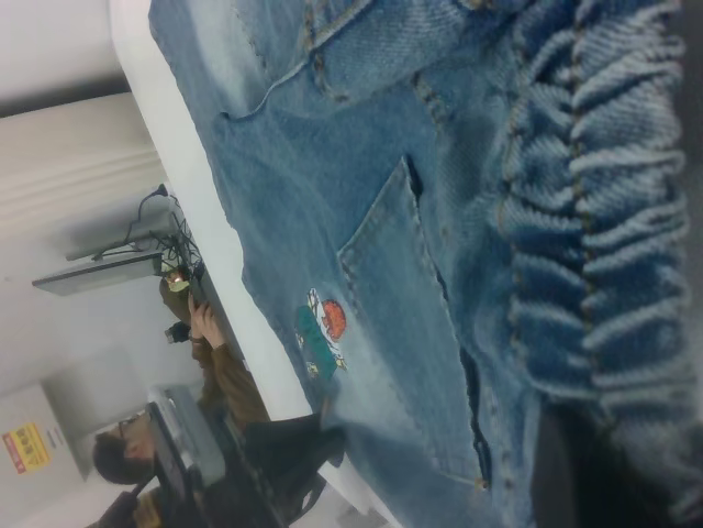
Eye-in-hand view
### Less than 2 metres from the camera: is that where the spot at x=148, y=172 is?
Yes.

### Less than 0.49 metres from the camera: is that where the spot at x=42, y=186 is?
No.

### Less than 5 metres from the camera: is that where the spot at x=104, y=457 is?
Yes.

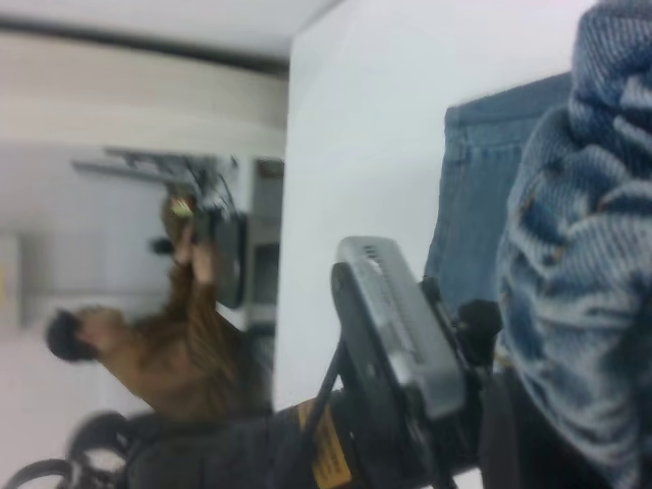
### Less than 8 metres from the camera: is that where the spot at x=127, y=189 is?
Yes.

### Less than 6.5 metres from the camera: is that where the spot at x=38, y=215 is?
Yes.

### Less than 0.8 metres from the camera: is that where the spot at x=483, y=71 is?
Yes.

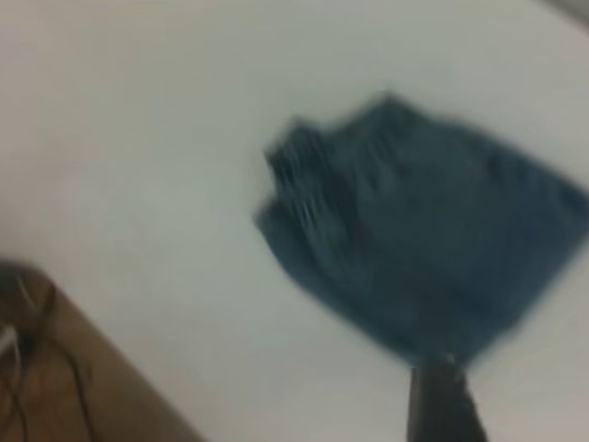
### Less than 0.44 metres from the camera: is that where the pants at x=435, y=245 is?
No.

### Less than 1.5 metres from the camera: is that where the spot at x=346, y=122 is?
Yes.

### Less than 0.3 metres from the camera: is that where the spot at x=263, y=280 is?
No.

